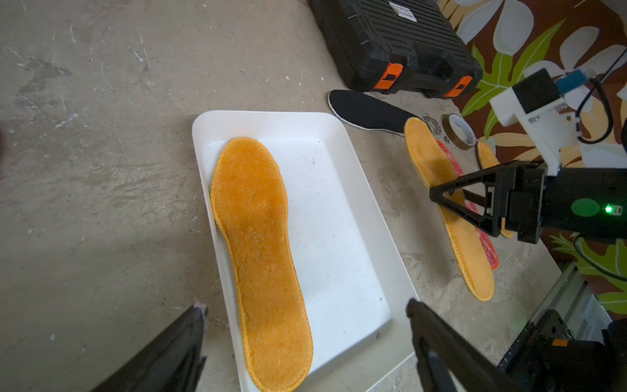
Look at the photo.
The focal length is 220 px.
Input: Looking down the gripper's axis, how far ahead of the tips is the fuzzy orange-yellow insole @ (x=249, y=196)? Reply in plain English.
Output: Around 143 millimeters forward.
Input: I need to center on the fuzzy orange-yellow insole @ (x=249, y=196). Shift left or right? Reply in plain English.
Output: Left, judging by the image.
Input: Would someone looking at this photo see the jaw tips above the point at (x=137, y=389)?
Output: Yes.
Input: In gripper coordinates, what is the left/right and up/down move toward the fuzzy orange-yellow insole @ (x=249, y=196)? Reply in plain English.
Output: It's 65 millimeters left and 21 millimeters down in the gripper's frame.
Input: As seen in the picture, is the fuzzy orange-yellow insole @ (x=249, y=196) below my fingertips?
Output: No.
